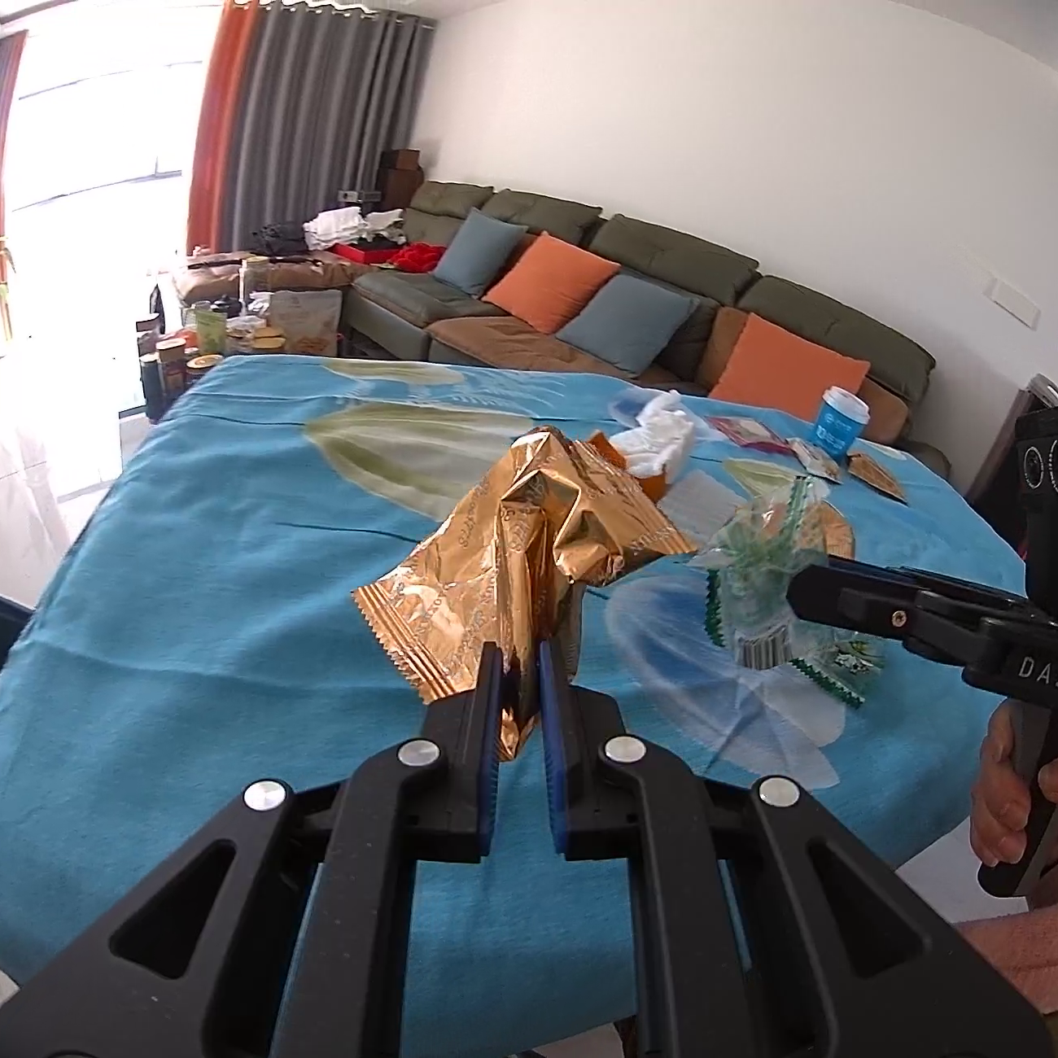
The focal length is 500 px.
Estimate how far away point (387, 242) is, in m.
2.44
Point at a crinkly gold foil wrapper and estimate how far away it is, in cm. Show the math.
Pixel: (556, 523)
Edges: (418, 691), (616, 466)
Size in the image = √((616 - 418)² + (691 - 466)²) = 300 px
Physical size ≈ 9.0 cm
Depth = focal length × physical size / size in the image = 500 × 9.0 / 300 = 15.0 cm
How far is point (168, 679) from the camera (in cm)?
14.8
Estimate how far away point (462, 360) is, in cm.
159.7
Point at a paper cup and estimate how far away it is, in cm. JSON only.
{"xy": [841, 420], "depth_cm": 46.2}
